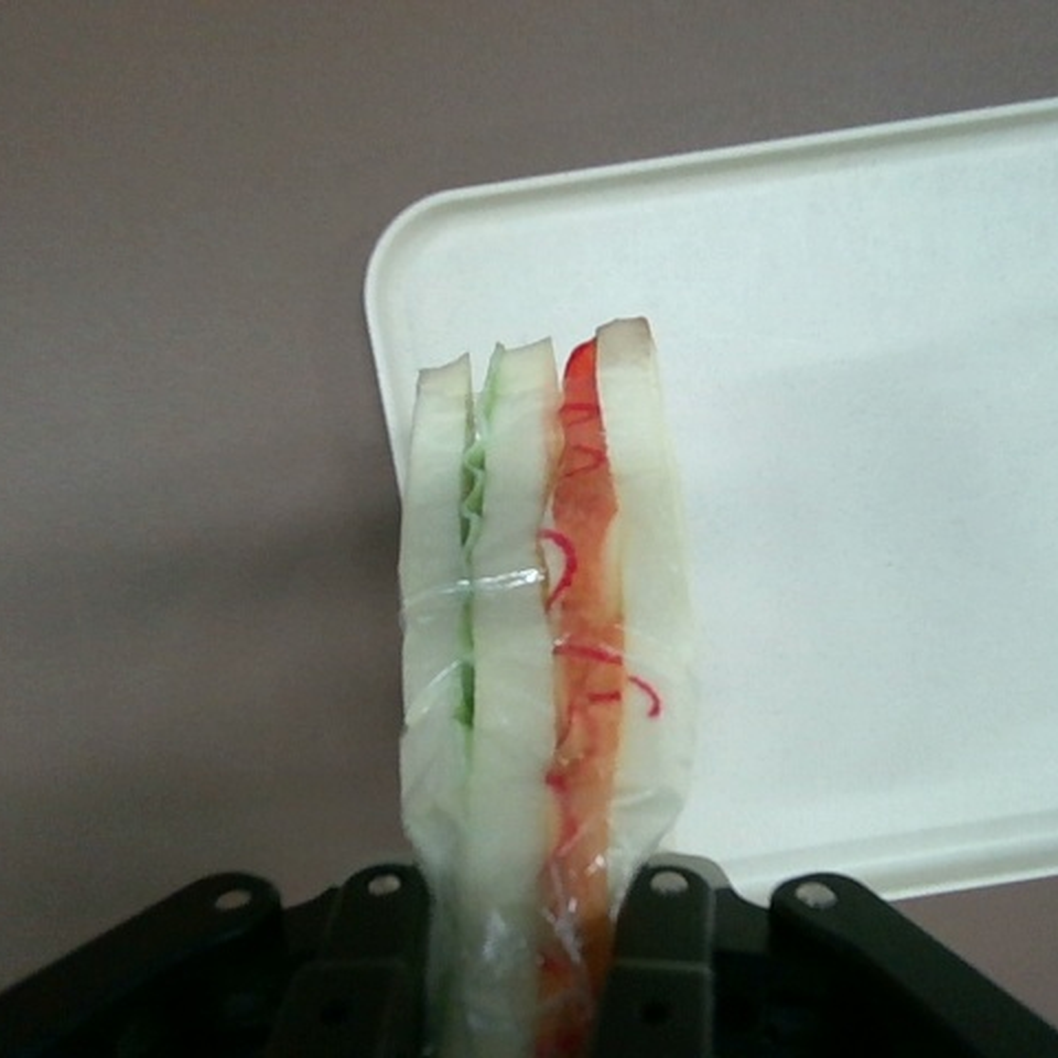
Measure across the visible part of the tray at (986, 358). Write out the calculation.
True size ≈ 27.5 cm
Edges: (830, 135), (946, 889)
Apparent size = √((946 - 830)² + (889 - 135)²) = 763 px
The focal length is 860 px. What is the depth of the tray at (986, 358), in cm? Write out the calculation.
Depth = focal length × true size / apparent size = 860 × 27.5 / 763 = 31.0 cm
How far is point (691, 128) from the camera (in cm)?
28.1
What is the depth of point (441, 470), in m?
0.152
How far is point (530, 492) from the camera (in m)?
0.144
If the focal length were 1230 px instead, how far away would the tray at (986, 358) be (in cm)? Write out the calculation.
Depth = focal length × true size / apparent size = 1230 × 27.5 / 763 = 44.3 cm
